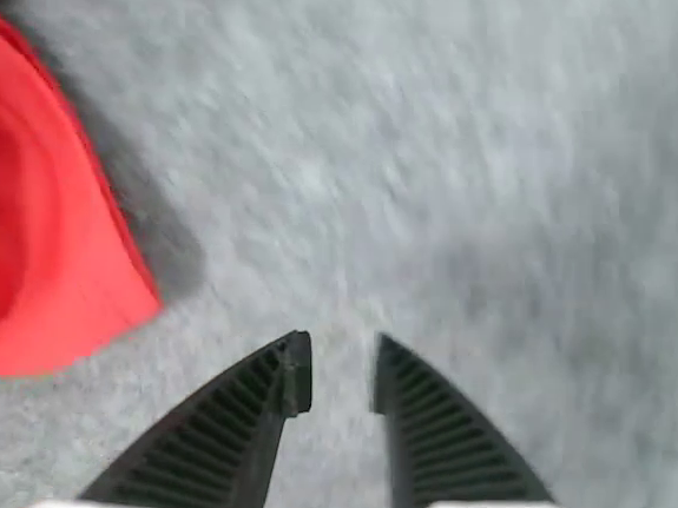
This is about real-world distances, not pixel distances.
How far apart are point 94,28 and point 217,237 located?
74mm

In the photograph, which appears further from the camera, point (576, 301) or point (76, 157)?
point (576, 301)

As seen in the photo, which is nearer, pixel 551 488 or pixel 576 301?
pixel 576 301

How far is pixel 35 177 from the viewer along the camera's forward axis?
0.172m

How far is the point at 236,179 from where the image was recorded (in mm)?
180

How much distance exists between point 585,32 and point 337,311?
0.125 m

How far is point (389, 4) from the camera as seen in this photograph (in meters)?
0.168

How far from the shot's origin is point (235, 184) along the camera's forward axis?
7.12 inches

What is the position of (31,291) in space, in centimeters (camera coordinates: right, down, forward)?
(-9.8, 1.2, 17.2)

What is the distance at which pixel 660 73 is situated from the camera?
17.9 centimetres

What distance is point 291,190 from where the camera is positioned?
0.182 metres

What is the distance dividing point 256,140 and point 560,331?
5.29 inches

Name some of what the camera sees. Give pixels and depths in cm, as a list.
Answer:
- red shirt [30, 215]: 17.6 cm

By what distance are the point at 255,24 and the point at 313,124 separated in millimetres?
35

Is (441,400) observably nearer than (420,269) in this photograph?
Yes

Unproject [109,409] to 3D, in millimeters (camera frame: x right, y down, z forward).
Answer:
(-86, 58, 201)

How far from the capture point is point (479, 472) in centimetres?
8.6

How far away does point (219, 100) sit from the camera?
17.3 centimetres
